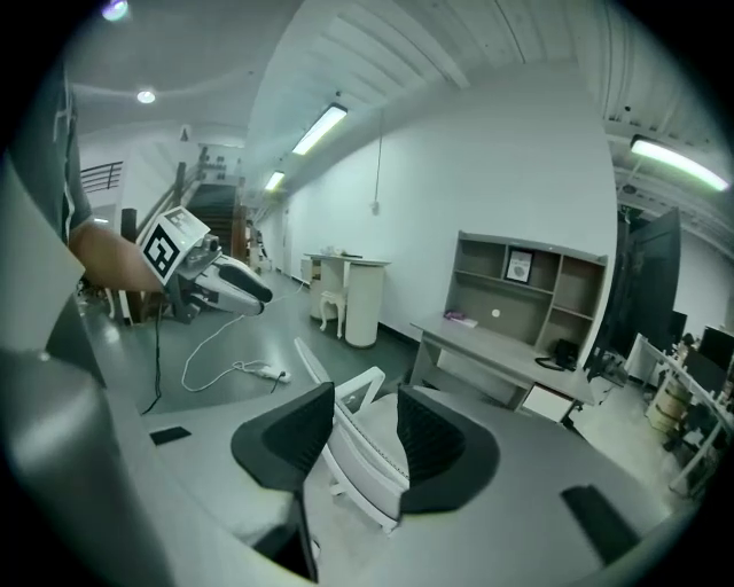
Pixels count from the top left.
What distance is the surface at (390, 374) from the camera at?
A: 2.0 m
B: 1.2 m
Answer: B
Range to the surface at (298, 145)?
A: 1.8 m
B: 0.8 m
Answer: A
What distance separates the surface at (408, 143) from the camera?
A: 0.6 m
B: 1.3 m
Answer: B
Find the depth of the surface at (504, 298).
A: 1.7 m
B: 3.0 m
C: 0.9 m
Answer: C
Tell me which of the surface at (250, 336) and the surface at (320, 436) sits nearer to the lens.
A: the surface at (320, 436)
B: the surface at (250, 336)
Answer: A
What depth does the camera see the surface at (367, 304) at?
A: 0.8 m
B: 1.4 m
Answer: B
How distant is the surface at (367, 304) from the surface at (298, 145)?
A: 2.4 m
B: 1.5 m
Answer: A
